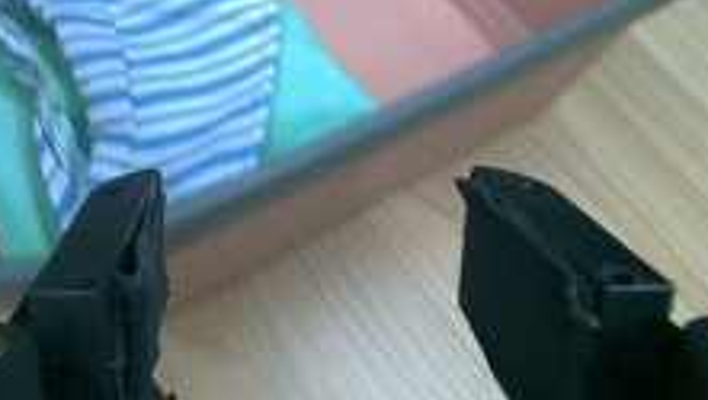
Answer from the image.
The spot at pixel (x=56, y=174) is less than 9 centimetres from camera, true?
No.

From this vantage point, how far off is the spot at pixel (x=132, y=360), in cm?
7.5 centimetres.

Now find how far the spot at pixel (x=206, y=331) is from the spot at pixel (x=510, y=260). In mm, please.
148 millimetres.

